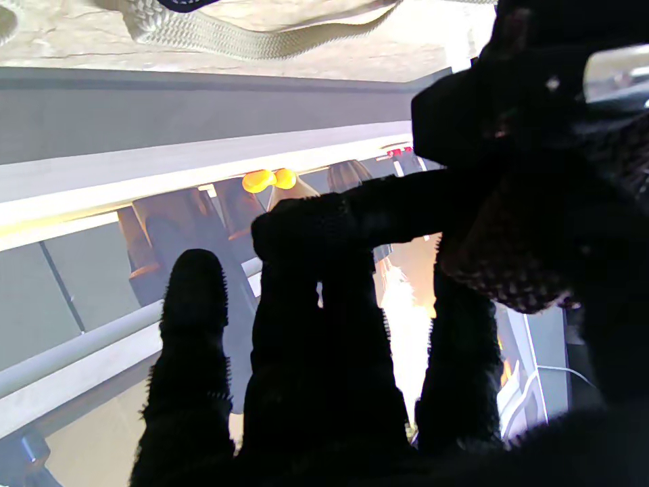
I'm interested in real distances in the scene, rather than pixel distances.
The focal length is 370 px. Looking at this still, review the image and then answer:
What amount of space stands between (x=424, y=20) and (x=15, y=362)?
0.565 meters

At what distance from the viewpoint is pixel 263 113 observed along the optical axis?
0.537 meters

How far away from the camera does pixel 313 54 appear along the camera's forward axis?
50.5 centimetres

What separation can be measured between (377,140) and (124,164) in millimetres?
482

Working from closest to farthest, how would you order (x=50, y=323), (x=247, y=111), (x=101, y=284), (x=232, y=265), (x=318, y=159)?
(x=50, y=323), (x=101, y=284), (x=232, y=265), (x=247, y=111), (x=318, y=159)

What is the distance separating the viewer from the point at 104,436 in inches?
12.75

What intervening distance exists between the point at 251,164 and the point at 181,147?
0.093 metres

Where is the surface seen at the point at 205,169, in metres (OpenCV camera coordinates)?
(-0.140, -0.089, 0.450)

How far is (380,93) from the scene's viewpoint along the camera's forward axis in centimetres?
78.4

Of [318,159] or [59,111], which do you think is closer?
[59,111]

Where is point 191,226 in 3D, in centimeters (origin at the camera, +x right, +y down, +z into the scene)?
(-14.7, -2.0, 42.3)

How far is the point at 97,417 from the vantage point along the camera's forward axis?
1.063 ft

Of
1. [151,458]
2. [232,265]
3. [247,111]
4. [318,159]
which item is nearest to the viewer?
[151,458]

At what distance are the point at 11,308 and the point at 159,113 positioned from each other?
238 mm

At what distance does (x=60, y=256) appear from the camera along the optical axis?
33.4cm

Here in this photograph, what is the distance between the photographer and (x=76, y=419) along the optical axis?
31.4 centimetres

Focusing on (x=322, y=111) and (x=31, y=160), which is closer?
(x=31, y=160)

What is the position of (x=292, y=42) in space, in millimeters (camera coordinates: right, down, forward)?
(-34, -220, 406)

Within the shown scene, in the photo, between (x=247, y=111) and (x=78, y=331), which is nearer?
(x=78, y=331)

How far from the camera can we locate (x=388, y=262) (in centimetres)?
69.9

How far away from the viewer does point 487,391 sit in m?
0.098

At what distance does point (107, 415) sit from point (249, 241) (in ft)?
0.751

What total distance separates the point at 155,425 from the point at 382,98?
79.5cm
